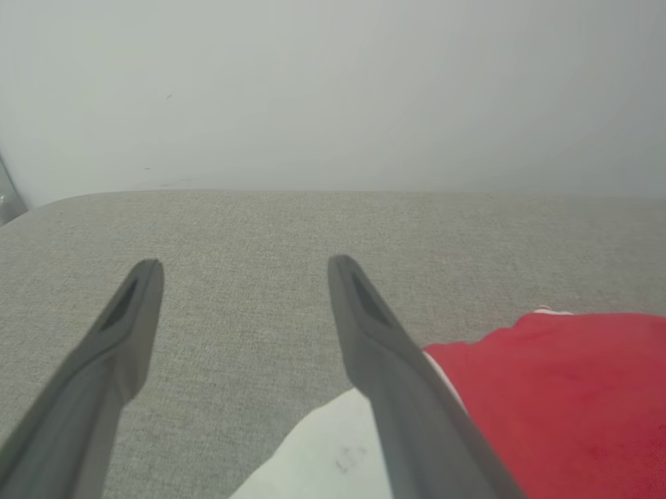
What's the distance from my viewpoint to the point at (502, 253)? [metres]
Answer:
From the lens, the point at (502, 253) is about 0.30 m away.
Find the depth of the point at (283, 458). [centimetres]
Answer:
From the lens, the point at (283, 458) is about 17 cm away.
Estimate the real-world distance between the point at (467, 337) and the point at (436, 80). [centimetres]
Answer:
The distance of the point at (467, 337) from the point at (436, 80) is about 38 cm.
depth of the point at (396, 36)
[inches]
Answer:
Seen from the camera, the point at (396, 36) lies at a depth of 19 in.
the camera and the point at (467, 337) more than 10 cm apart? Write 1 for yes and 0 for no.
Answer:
1
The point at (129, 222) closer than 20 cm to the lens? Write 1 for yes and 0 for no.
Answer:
0
